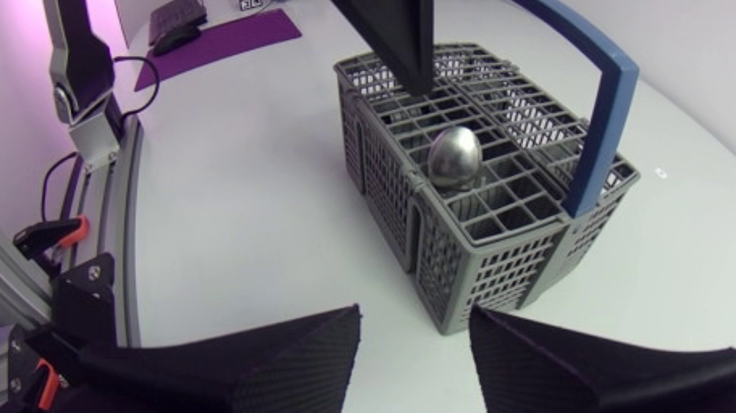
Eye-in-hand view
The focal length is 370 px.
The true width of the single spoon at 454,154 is 2.8 centimetres.
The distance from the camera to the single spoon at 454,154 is 18.7 centimetres.
